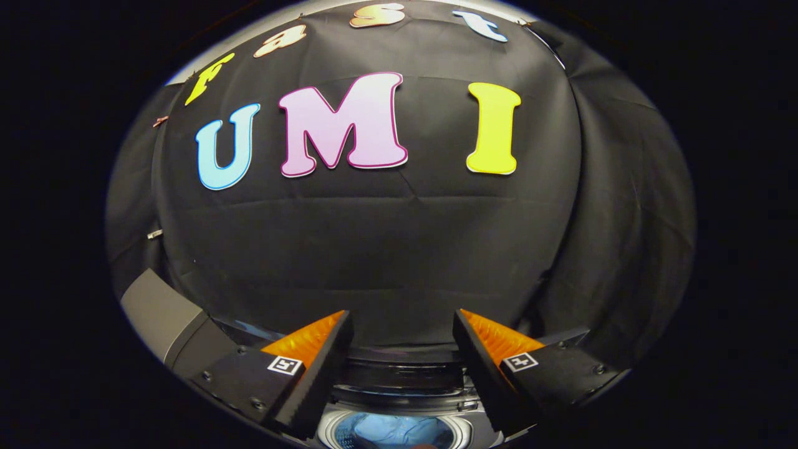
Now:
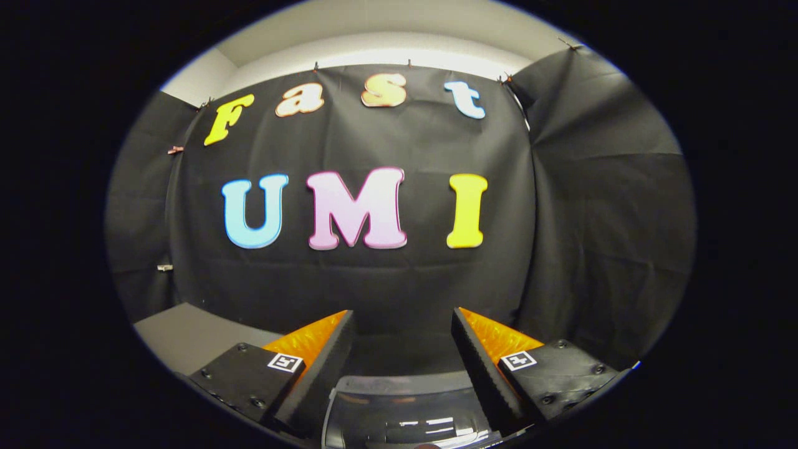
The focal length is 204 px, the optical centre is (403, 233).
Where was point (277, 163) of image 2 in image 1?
[249, 96]
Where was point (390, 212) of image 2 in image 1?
[384, 123]
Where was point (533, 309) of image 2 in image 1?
[569, 273]
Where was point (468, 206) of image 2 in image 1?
[496, 120]
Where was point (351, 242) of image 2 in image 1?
[332, 162]
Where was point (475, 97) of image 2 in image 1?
[492, 26]
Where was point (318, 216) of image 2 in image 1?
[291, 137]
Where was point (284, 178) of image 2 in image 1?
[255, 107]
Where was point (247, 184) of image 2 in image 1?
[218, 124]
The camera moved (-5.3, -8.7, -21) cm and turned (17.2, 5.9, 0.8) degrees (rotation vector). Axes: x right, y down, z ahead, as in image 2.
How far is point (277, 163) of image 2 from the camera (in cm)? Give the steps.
Match in image 1: (249, 96)
Lens distortion: too large to triangulate
Depth by eye ≈ 64.3 cm
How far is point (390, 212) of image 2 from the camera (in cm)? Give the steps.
Match in image 1: (384, 123)
Lens distortion: too large to triangulate
Depth by eye ≈ 71.3 cm
